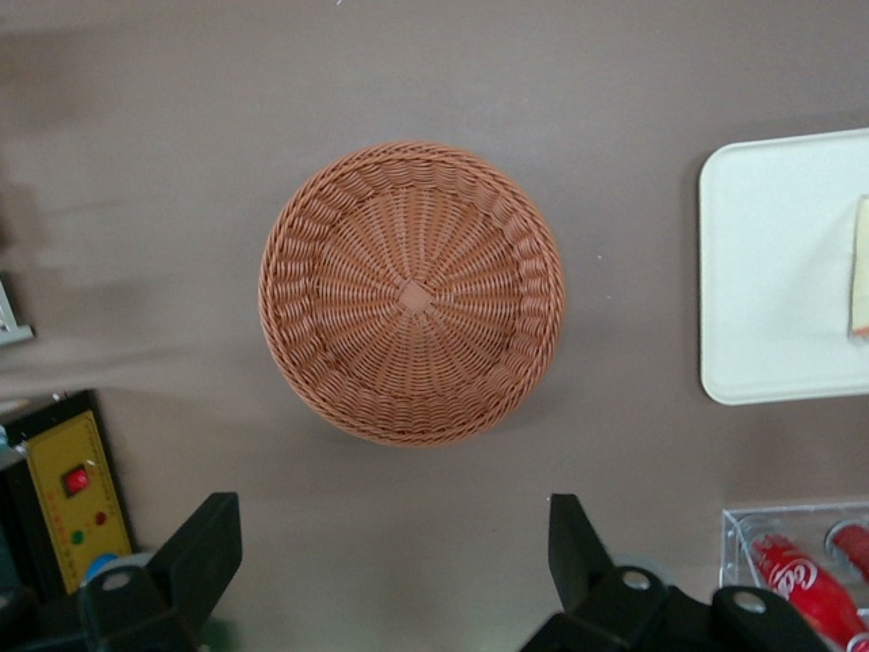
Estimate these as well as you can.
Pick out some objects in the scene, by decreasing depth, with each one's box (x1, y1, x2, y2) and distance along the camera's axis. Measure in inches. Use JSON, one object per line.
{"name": "clear plastic bin", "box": [720, 503, 869, 618], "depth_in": 23.0}
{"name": "brown wicker basket", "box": [259, 143, 563, 447], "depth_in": 21.6}
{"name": "black and yellow device", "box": [0, 391, 132, 602], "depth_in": 20.7}
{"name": "white tray", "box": [699, 129, 869, 405], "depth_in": 20.6}
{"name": "red soda bottle", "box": [747, 528, 869, 652], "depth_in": 18.4}

